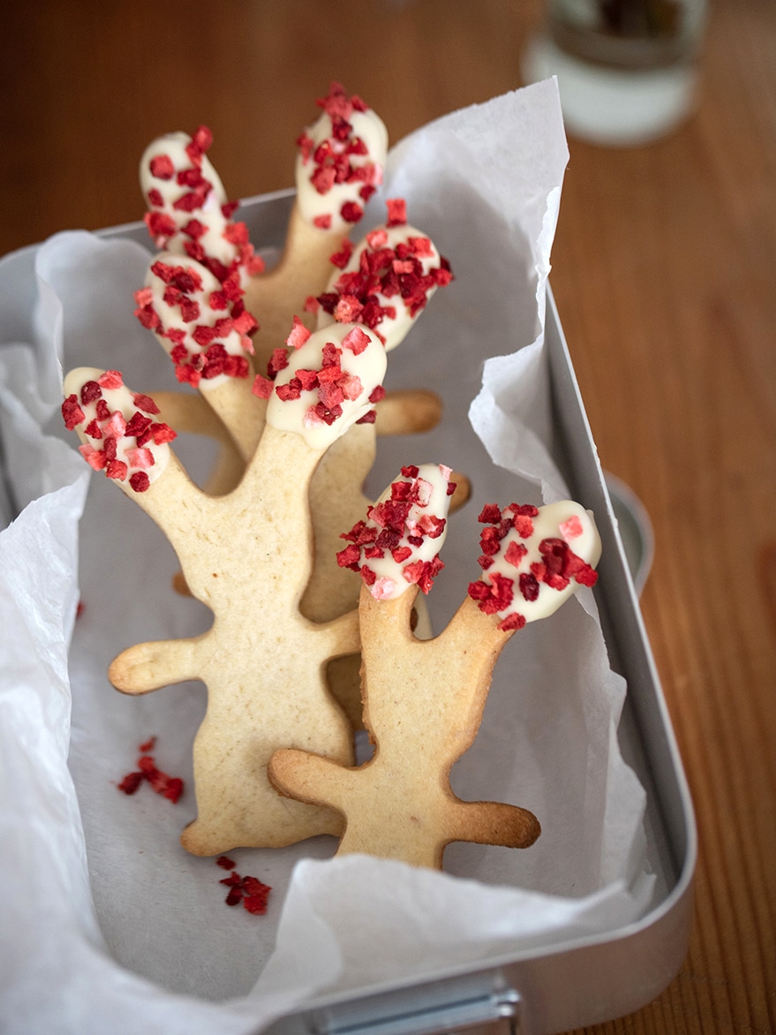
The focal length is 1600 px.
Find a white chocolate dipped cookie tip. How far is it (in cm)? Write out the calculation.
Pixel: (340, 162)
Edge pixels: (326, 230), (353, 94)
Size in the image = √((353 − 326)² + (230 − 94)²) = 139 px
Physical size ≈ 2.8 cm
Distance from the camera = focal length × physical size / size in the image = 1600 × 2.8 / 139 = 32.2 cm
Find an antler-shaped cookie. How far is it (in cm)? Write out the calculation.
Pixel: (241, 582)
Edge pixels: (253, 842), (295, 354)
Size in the image = √((295 − 253)² + (842 − 354)²) = 490 px
Physical size ≈ 9.2 cm
Distance from the camera = focal length × physical size / size in the image = 1600 × 9.2 / 490 = 30.0 cm
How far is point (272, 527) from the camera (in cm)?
30.0
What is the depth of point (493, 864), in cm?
29.7
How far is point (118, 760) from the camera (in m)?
0.316
